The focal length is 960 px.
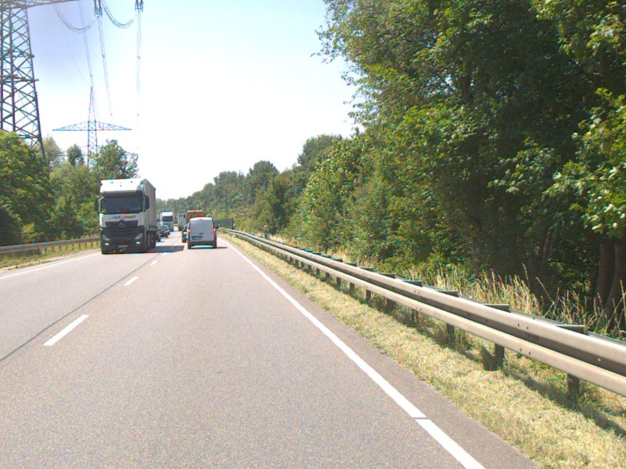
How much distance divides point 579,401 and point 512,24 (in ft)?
34.3

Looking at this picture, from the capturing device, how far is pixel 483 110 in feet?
57.3

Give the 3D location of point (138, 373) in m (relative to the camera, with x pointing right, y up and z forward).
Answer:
(-1.76, -1.34, 9.60)

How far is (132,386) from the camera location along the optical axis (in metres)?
8.99

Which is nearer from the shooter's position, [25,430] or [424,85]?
[25,430]

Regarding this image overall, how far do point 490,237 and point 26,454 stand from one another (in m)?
18.0

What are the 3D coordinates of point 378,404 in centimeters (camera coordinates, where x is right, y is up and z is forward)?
(55, -138, 826)

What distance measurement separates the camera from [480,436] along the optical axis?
7.14 m

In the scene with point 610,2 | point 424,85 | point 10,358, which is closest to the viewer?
point 10,358

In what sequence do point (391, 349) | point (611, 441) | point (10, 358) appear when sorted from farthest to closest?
point (391, 349)
point (10, 358)
point (611, 441)

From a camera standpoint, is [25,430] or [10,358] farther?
[10,358]

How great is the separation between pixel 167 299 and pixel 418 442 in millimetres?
12772

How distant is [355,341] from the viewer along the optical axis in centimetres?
1270

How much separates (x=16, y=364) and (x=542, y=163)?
10478mm

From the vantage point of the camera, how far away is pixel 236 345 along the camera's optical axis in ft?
39.7

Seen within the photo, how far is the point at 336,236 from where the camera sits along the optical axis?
40.3 metres

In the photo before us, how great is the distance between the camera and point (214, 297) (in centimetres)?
1958

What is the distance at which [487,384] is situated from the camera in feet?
29.2

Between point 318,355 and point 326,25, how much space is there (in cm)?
1397

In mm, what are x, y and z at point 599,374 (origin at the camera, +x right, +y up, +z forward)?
(1938, -908, 6729)

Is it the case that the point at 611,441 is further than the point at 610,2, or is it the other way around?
the point at 610,2

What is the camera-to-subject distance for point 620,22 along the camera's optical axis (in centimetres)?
1455

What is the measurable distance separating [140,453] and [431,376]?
4015 mm
